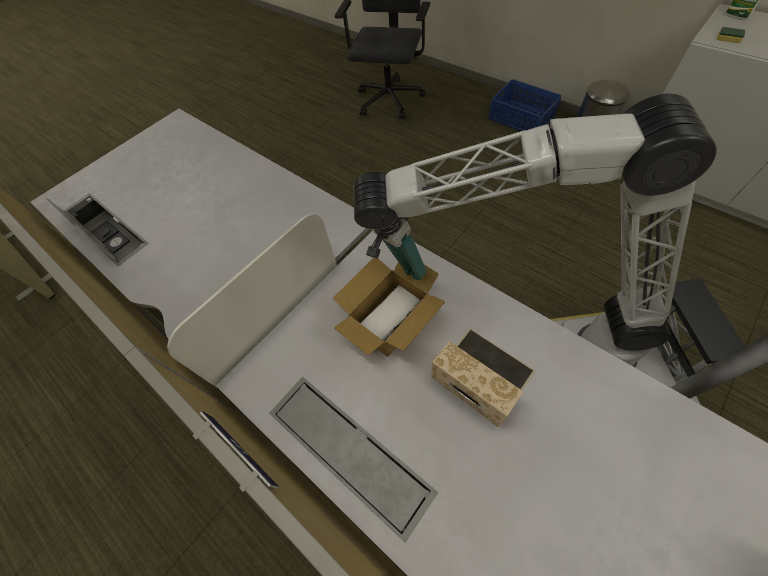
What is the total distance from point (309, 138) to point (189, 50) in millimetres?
2055

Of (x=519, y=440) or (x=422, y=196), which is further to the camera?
(x=519, y=440)

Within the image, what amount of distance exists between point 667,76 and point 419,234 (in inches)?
70.88

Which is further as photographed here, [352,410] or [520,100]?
[520,100]

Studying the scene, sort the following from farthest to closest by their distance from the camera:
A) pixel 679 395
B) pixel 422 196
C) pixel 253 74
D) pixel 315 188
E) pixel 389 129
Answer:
pixel 253 74 → pixel 389 129 → pixel 315 188 → pixel 679 395 → pixel 422 196

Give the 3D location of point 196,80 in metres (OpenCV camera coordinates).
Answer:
(-1.738, -1.923, 3.570)

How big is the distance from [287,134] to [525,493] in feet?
9.565

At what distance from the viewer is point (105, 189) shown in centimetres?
172.4

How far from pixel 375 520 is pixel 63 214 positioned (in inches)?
63.47

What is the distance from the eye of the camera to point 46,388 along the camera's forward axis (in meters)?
2.057

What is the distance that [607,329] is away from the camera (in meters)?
1.278

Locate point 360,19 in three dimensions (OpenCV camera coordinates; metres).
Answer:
(-0.216, -2.464, 3.535)

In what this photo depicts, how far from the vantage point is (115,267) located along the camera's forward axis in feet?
4.856

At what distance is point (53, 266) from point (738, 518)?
1.848m

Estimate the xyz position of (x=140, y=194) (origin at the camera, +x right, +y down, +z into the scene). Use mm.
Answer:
(-1067, -410, 1688)

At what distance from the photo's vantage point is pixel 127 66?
3812 mm

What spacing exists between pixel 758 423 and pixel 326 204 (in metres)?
2.105

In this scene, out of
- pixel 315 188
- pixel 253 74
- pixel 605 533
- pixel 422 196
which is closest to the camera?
pixel 422 196

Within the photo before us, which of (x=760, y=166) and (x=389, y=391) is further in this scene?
(x=760, y=166)

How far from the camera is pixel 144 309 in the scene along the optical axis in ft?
6.963

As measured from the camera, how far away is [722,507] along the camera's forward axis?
930 millimetres

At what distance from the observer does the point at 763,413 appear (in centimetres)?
171.4

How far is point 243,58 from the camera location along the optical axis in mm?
3712
